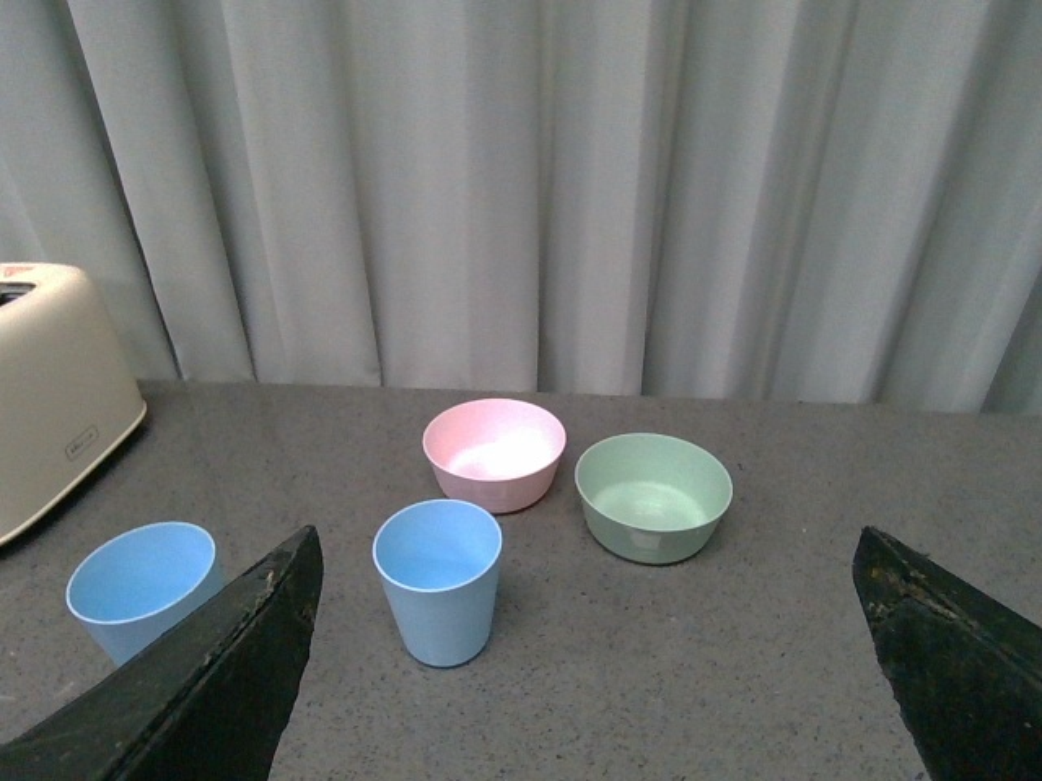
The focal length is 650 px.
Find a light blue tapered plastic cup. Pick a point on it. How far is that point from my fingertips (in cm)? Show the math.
Where the fingertips would meet: at (572, 543), depth ≈ 10.0 cm
Light blue tapered plastic cup: at (435, 549), depth ≈ 42.9 cm
Ahead = object depth − fingertip depth = 42.9 − 10.0 = 32.9 cm
Right of the fingertips ≈ -6.5 cm
Down from the fingertips ≈ 7.7 cm
Total distance = √(ahead² + right² + down²) = √(32.9² + (-6.5)² + 7.7²) = 34.4 cm
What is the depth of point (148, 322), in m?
0.682
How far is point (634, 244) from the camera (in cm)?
61.3
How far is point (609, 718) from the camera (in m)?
0.374
